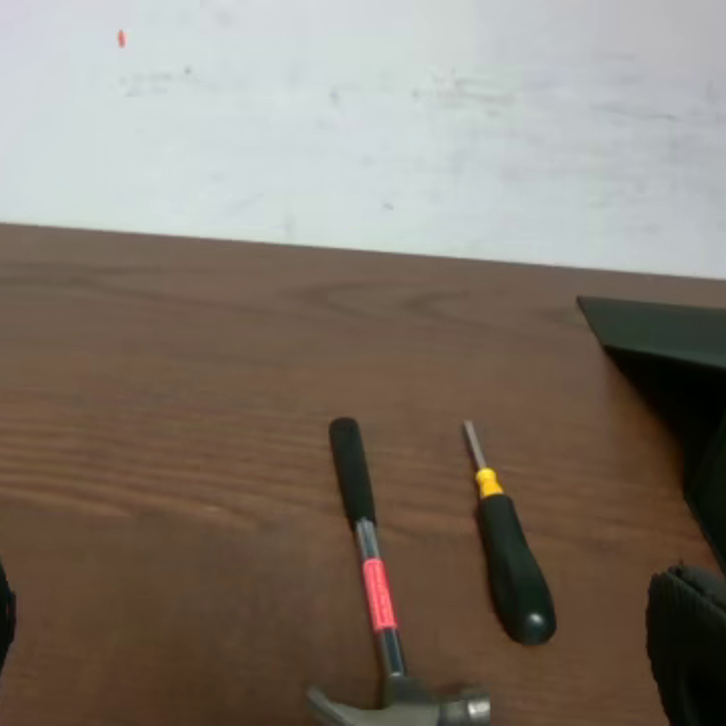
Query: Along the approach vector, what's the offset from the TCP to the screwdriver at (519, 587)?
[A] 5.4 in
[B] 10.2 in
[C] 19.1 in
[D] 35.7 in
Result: [A] 5.4 in
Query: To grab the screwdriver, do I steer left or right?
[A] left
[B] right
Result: [B] right
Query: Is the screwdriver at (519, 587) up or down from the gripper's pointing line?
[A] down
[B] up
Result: [A] down
